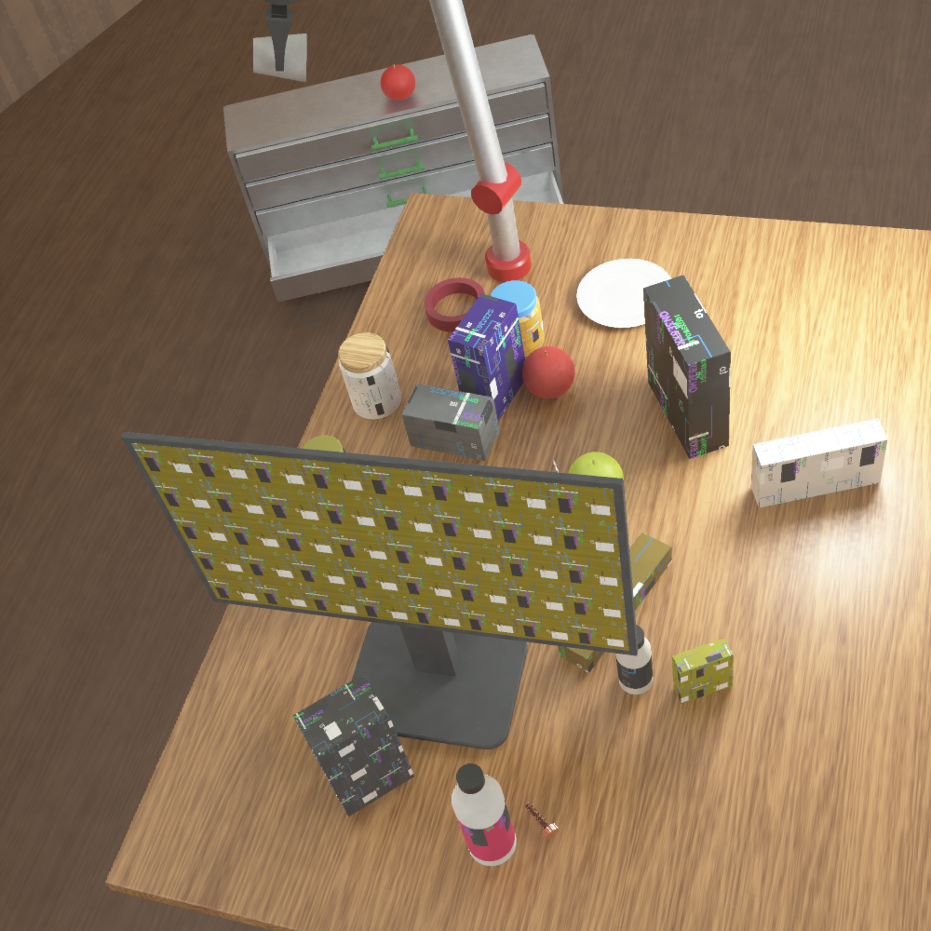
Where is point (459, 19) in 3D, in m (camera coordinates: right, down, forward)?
(-0.008, -0.614, 1.781)

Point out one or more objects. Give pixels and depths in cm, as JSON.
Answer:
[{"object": "cup", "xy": [290, 58], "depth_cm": 201.9}]

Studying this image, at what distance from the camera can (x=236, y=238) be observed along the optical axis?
3246 mm

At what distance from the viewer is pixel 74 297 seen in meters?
3.200

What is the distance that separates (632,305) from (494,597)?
0.737 metres

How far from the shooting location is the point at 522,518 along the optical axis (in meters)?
1.333

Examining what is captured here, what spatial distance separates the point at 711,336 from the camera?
171.9 cm

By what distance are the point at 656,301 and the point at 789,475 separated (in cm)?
29.7

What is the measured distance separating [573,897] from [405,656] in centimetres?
38.5

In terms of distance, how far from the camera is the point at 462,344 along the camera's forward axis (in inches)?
72.28

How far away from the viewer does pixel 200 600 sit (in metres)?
2.580

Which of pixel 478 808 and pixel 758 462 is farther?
pixel 758 462

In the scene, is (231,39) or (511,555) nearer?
(511,555)

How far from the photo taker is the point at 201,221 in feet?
10.857

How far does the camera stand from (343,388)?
2.035 metres

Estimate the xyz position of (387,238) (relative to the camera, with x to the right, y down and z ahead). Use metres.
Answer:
(-0.181, -0.529, 3.021)

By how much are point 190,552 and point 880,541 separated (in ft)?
2.942

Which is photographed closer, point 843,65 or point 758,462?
point 758,462
